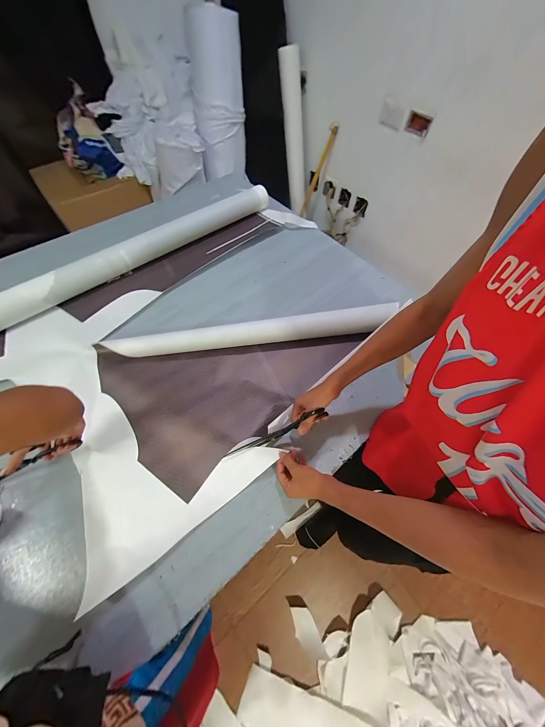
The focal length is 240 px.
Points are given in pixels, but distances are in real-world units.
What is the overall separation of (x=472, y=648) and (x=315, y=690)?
59.8cm

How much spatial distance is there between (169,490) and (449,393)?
54.2cm

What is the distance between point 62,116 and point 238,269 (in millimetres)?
1377

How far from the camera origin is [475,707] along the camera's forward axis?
802mm

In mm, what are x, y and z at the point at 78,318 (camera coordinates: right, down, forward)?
(-589, -138, 731)

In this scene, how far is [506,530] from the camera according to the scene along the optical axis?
248 millimetres

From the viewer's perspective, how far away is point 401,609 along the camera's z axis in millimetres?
932

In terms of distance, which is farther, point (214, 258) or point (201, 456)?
point (214, 258)

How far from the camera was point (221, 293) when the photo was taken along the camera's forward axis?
31.31 inches

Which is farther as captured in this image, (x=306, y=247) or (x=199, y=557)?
(x=306, y=247)

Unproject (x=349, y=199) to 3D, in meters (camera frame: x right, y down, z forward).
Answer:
(0.490, -1.043, 1.529)

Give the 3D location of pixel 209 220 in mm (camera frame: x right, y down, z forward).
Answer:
(-236, -537, 905)

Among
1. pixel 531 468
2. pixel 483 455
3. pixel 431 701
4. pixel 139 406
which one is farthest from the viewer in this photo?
pixel 431 701

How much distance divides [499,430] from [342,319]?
19.66 inches

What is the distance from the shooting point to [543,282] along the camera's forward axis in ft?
0.580

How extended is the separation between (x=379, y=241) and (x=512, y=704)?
211.6 cm

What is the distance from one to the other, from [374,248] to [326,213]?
471 millimetres

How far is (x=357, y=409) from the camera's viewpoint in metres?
0.635

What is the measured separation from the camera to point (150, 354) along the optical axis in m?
0.657

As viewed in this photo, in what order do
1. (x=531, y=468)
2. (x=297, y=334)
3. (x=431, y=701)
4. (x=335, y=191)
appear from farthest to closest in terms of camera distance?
(x=335, y=191), (x=431, y=701), (x=297, y=334), (x=531, y=468)

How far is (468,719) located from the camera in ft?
2.601

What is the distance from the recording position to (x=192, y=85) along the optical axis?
1196 millimetres

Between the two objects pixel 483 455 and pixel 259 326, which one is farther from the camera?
pixel 259 326
